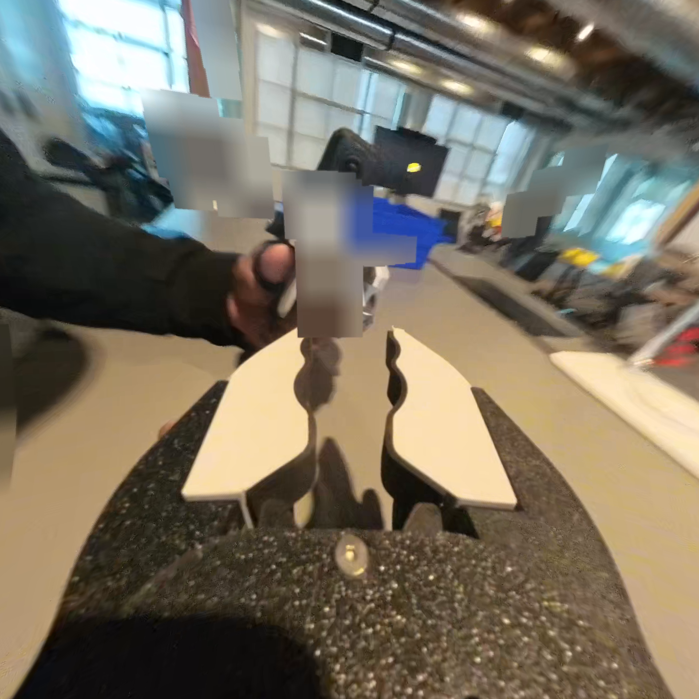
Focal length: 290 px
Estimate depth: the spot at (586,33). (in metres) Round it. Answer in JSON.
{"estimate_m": 3.4}
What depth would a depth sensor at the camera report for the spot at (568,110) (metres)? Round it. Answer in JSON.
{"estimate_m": 4.7}
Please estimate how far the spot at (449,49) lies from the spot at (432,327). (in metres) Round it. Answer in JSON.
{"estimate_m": 5.6}
